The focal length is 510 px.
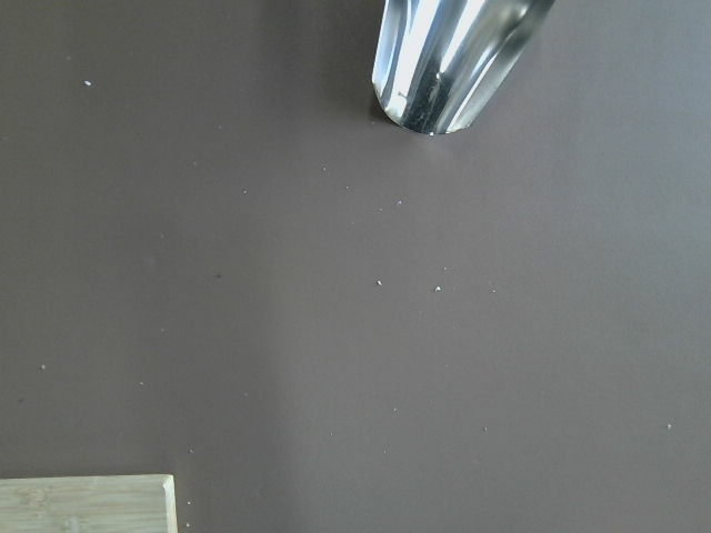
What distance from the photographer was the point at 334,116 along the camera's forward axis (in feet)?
1.100

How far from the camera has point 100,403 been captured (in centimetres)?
34.6

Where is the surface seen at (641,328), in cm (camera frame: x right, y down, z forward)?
(19.7, 4.4, 35.5)

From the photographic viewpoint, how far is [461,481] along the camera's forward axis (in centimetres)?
36.0

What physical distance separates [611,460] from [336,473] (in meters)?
0.195

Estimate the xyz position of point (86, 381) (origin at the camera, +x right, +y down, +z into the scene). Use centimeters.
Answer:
(-18.2, 7.8, 34.4)

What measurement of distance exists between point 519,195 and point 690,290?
0.138m

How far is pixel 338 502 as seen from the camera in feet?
1.174

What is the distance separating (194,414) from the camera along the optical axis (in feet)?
1.145

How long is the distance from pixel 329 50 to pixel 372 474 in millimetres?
287

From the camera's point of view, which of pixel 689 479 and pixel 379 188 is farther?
pixel 689 479

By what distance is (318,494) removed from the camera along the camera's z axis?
35.7cm

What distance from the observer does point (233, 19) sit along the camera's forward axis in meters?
0.328

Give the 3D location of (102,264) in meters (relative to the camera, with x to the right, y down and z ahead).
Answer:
(-0.167, 0.000, 0.338)

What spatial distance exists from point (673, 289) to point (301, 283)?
0.839 feet

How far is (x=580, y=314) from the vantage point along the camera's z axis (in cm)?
35.3

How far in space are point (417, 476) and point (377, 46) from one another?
0.292 meters

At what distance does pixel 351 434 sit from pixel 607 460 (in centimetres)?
18.2

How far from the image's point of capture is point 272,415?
351mm

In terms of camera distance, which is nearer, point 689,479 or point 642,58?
point 642,58
